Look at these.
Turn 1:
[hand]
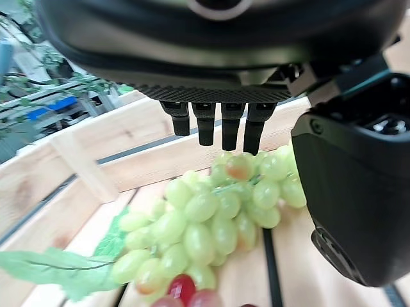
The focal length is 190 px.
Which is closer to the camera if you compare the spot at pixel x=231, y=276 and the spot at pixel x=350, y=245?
the spot at pixel x=350, y=245
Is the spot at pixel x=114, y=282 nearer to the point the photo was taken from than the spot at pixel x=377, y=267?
no
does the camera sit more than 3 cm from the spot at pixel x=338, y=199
yes
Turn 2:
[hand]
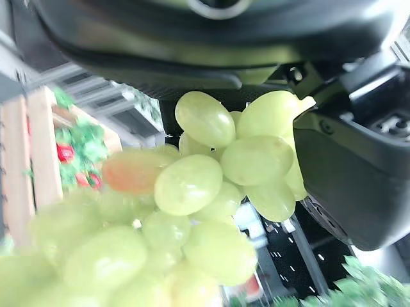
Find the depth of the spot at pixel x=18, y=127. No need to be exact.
51 cm
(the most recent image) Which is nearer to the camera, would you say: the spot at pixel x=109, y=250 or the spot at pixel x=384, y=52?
the spot at pixel x=384, y=52
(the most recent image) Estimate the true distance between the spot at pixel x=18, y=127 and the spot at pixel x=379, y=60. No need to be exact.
73 cm
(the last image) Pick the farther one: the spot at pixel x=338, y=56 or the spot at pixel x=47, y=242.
the spot at pixel x=47, y=242
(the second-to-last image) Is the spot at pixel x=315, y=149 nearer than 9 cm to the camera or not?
yes
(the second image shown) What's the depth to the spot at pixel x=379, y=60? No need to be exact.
5 cm
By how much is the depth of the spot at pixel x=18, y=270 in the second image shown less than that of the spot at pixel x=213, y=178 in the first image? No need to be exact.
10 cm
